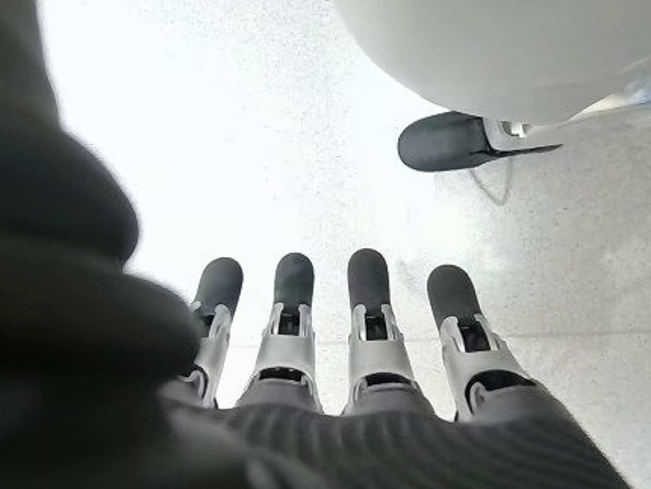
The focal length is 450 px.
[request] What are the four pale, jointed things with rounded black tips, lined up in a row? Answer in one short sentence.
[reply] They are the fingers of a robotic hand.
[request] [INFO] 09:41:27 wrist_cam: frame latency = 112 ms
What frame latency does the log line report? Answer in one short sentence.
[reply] The reported frame latency is 112 ms.
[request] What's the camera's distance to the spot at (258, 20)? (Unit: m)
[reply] approx. 0.601 m
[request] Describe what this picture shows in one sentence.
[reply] A robotic hand with dark-tipped fingers is spread over a pale, speckled surface, with a smooth white rounded shape at the upper right and a dark blurred shape on the left.
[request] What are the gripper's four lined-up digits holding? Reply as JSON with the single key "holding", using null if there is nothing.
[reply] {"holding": null}
